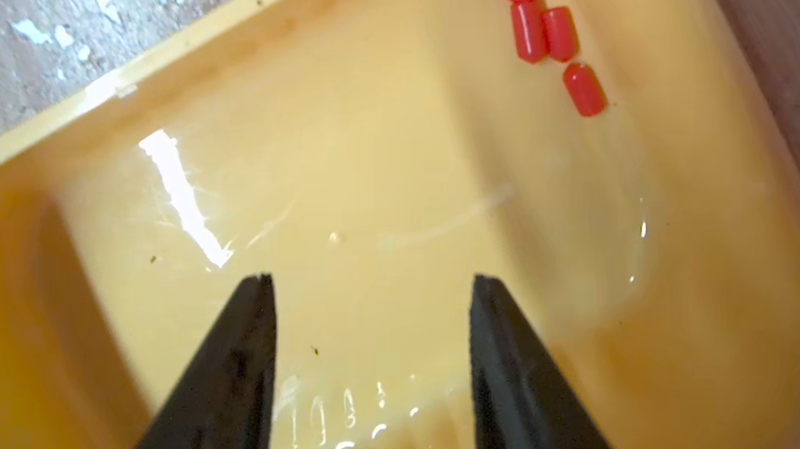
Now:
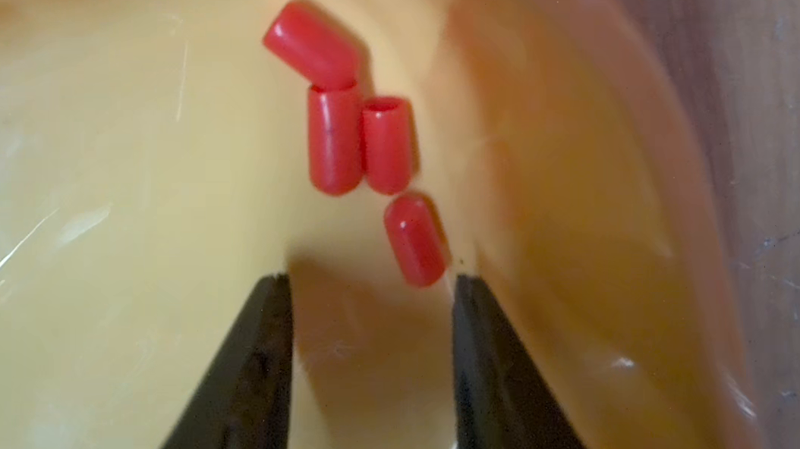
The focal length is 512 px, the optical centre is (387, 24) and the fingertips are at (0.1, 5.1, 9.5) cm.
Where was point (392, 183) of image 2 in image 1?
[565, 54]
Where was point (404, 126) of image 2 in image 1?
[568, 22]
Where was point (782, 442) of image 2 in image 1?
out of view
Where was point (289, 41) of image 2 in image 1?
out of view
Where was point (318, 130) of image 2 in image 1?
[519, 25]
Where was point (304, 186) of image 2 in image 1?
[514, 59]
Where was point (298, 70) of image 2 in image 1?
out of view
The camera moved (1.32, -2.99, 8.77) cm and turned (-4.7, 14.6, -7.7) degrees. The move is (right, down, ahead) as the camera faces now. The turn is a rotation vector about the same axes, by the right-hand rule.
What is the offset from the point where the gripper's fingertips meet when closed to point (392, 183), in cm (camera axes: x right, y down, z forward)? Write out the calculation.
In image 1: (565, 54)
Lens distortion: small
With the camera's turn undone = (565, 54) rotated by (4.7, -14.6, 7.7) degrees = (425, 25)
Parallax in y = 25 - 183 = -158 px
Pixels from centre = 25 - 24 = 1 px
Depth = (focal length × move down - pixels from centre × move ahead) / parallax = (512 × (-2.99) - 1 × 8.77) / (-158) = (-1530.88 - 8.77) / (-158) = -1539.65 / (-158) = 9.7 cm
Right of the camera ≈ 0.1 cm
Down from the camera ≈ 2.8 cm
Offset = (right, down, depth) - fingertips = (0.1, 2.8, 9.7) - (0.1, 5.1, 9.5) = (0.0, -2.3, 0.2) cm
Would closing now pinch that exact spot? no
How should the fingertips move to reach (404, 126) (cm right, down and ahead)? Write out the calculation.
In image 1: (568, 22)
Lens distortion: small
With the camera's turn undone = (568, 22) rotated by (4.7, -14.6, 7.7) degrees = (433, -4)
Parallax in y = -4 - 126 = -130 px
Pixels from centre = -4 - 24 = -28 px
Depth = (focal length × move down - pixels from centre × move ahead) / parallax = (512 × (-2.99) - (-28) × 8.77) / (-130) = (-1530.88 - (-245.56)) / (-130) = -1285.32 / (-130) = 9.9 cm
Right of the camera ≈ 0.3 cm
Down from the camera ≈ 1.8 cm
Offset = (right, down, depth) - fingertips = (0.3, 1.8, 9.9) - (0.1, 5.1, 9.5) = (0.2, -3.3, 0.4) cm
Would closing now pinch that exact spot? no
